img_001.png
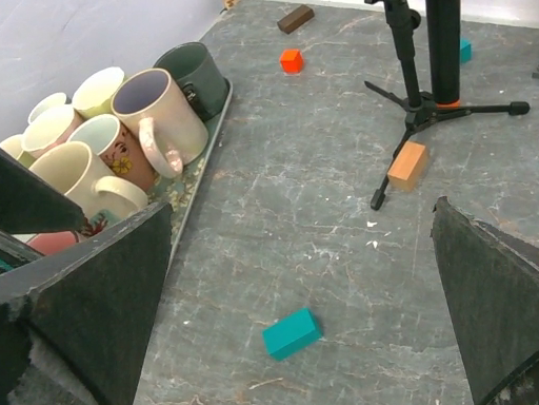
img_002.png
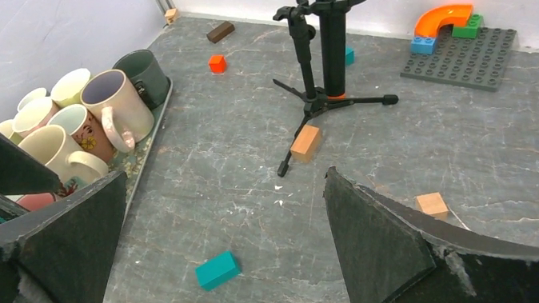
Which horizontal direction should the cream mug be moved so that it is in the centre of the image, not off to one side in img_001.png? right
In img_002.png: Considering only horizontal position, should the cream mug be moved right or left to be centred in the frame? right
